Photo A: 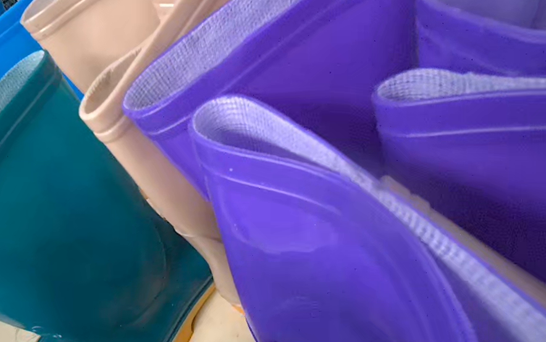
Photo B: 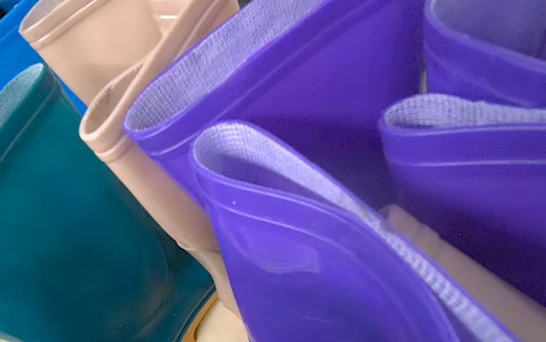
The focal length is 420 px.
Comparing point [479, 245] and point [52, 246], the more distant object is point [52, 246].
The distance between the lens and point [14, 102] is twenty-five centimetres.
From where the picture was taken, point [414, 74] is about twenty-six centimetres away.
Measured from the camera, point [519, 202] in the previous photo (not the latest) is seventeen centimetres away.
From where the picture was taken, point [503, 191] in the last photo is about sixteen centimetres away.
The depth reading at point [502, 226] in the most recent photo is seventeen centimetres.
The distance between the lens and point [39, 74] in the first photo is twenty-six centimetres.
